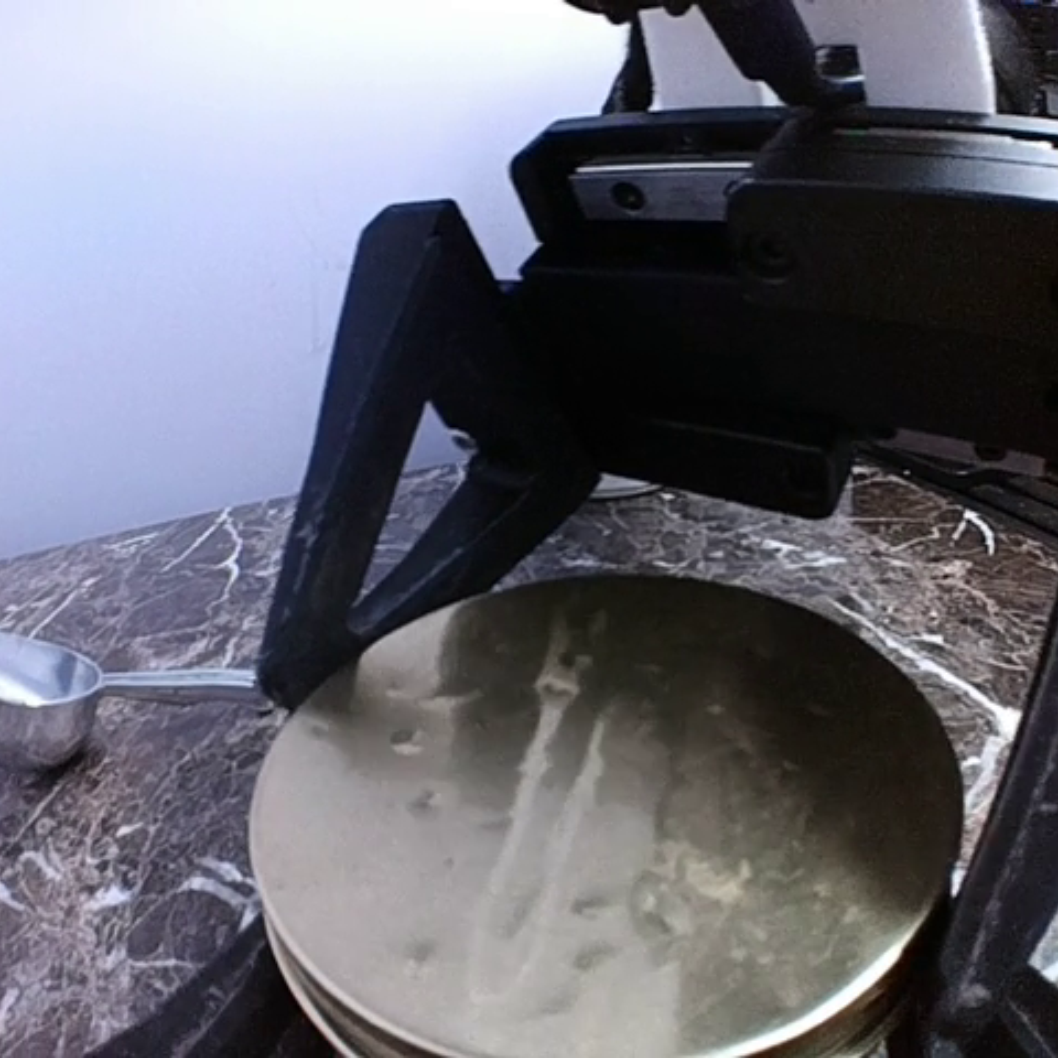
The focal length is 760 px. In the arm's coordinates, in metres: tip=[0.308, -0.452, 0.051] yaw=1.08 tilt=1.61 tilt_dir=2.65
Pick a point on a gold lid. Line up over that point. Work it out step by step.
Gold lid: pixel (594, 816)
Spot straight below the gripper: (611, 934)
Gap right in the picture ≈ 0.000 m
Gap up in the picture ≈ -0.008 m (measured parallel to the ground, though from here the point appears above the landing spot)
Picture right, in the arm's axes = (cos(yaw), sin(yaw)) = (cos(1.08), sin(1.08)) = (0.471, 0.882)
Picture up, in the arm's axes = (-sin(yaw), cos(yaw)) = (-0.882, 0.471)
Move = gap right × picture right + gap up × picture up = 0.000 × (0.471, 0.882) + (-0.008) × (-0.882, 0.471) = (0.007, -0.004) m
Goal = tip + move = (0.308, -0.452) + (0.007, -0.004) = (0.315, -0.456) m
Distance to move = √(0.007² + (-0.004)²) = 0.008 m
Lined up before moving (within 0.02 m)? 0.008 < 0.02, so yes
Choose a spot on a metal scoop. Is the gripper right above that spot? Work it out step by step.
Metal scoop: pixel (9, 695)
Spot straight below the gripper: (611, 934)
Gap right in the picture ≈ -0.201 m
Gap up in the picture ≈ 0.097 m
Picture right, in the arm's axes = (cos(yaw), sin(yaw)) = (cos(1.08), sin(1.08)) = (0.471, 0.882)
Picture up, in the arm's axes = (-sin(yaw), cos(yaw)) = (-0.882, 0.471)
Move = gap right × picture right + gap up × picture up = -0.201 × (0.471, 0.882) + 0.097 × (-0.882, 0.471) = (-0.180, -0.132) m
Goal = tip + move = (0.308, -0.452) + (-0.180, -0.132) = (0.128, -0.584) m
Distance to move = √((-0.180)² + (-0.132)²) = 0.223 m
Lined up (within 0.02 m)? 0.223 ≥ 0.02, so no
